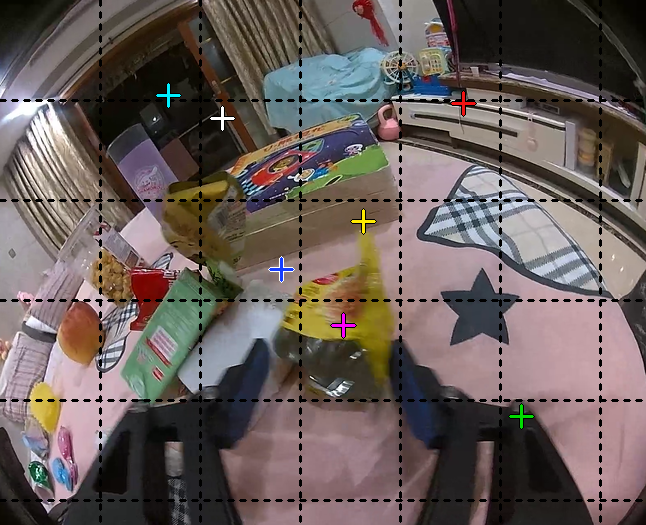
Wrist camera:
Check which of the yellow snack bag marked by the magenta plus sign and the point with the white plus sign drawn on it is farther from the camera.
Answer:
That would be the point with the white plus sign drawn on it.
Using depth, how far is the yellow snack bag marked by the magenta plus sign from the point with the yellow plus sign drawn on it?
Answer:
I get 11.0 cm.
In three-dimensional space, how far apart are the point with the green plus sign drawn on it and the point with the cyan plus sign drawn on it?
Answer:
Somewhere around 367.7 cm.
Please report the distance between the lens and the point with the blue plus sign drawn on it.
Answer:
19.5 cm, roughly.
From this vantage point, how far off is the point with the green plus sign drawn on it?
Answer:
4.9 cm from the camera.
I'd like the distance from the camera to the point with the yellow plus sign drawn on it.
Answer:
Depth: 18.7 cm.
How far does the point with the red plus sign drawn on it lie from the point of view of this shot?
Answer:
93.9 cm from the camera.
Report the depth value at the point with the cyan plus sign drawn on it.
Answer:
About 221.3 cm from the camera.
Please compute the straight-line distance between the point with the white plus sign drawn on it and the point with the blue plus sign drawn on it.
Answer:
About 353.1 cm, straight-line.
